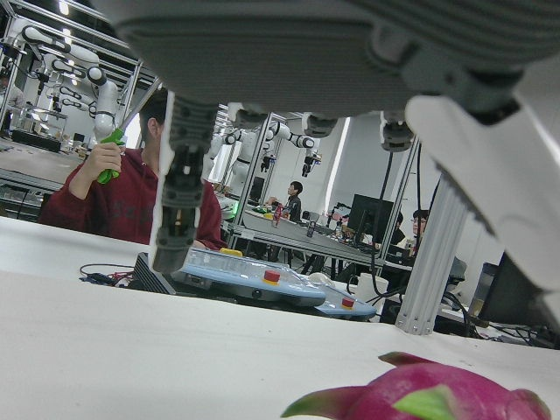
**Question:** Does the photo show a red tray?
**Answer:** no

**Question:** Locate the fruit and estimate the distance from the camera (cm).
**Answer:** column 437, row 393, 21.2 centimeters

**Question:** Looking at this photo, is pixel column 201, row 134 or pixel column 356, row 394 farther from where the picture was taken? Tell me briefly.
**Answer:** Looks like pixel column 356, row 394.

